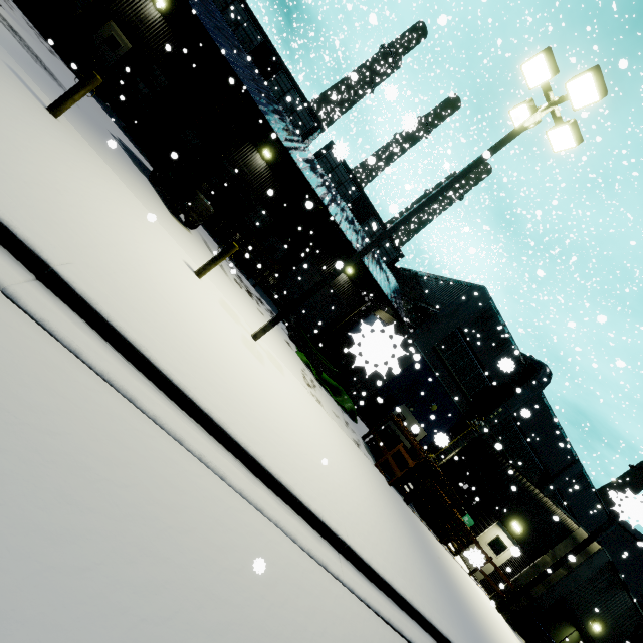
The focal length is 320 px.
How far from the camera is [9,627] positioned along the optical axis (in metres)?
1.45

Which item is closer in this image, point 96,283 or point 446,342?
point 96,283

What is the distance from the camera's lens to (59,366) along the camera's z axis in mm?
2680

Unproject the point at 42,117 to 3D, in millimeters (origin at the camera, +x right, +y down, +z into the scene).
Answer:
(-4963, -3639, 5723)

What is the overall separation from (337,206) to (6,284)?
725 inches

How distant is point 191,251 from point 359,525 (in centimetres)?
837

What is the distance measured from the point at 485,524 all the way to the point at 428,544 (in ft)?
29.3

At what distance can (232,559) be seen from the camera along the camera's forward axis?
2.88m

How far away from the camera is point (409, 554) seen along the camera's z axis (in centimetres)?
720

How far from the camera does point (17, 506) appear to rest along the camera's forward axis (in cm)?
178

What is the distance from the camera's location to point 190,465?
3.24 metres

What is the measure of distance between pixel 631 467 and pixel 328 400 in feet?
207

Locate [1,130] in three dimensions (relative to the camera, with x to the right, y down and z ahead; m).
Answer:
(-4.00, -2.39, 4.02)

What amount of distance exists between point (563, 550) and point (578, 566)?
2.23ft

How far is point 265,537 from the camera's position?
351 centimetres

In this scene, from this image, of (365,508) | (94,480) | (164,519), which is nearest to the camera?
(94,480)

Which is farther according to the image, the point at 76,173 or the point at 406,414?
the point at 406,414

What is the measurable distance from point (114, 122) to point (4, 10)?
4.24 metres

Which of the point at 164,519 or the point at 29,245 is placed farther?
the point at 29,245

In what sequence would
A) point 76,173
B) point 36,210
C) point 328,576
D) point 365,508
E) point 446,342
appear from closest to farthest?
point 36,210
point 328,576
point 76,173
point 365,508
point 446,342

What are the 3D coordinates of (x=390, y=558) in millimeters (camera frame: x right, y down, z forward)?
(1253, 4306, 5852)

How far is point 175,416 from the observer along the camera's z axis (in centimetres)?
345

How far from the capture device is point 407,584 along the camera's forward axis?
5688mm
